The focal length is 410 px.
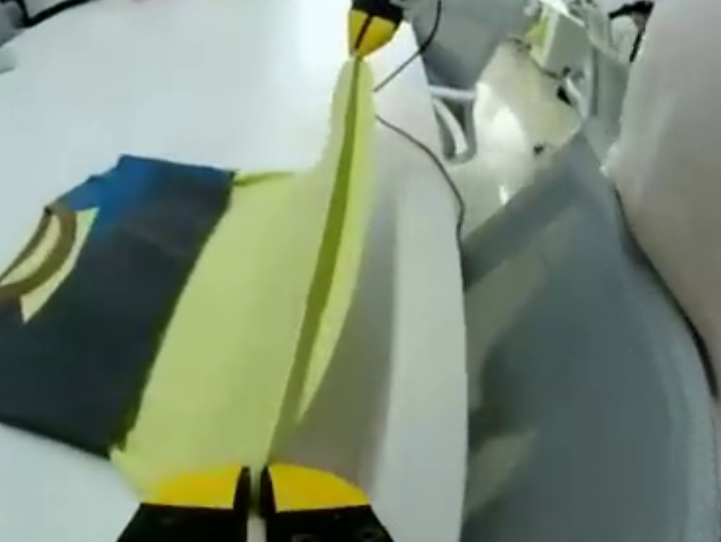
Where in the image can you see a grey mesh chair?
(587, 397)

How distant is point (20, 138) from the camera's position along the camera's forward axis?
0.440 metres

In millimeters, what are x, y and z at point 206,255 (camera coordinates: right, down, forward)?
(-141, -15, 363)

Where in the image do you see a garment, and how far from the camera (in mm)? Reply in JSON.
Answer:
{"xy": [102, 309], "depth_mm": 298}

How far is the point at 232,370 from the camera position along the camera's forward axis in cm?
30.0

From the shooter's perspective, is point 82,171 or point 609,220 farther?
point 82,171

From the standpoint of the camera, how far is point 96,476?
0.218 metres

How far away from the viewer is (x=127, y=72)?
610mm

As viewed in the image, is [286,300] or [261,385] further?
[286,300]

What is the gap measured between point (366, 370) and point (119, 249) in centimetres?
25.3

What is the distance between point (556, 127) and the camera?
9.541 ft

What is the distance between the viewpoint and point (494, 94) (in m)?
3.068

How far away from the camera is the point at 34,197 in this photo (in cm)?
37.1

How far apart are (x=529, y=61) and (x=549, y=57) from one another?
537 mm

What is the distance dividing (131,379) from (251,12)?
104.6 cm

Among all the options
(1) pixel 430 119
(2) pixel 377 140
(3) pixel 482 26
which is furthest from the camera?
(3) pixel 482 26

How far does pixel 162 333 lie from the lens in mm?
300

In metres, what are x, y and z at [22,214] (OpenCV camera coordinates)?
(-0.377, -0.069, 0.350)

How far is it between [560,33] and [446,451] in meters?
4.538
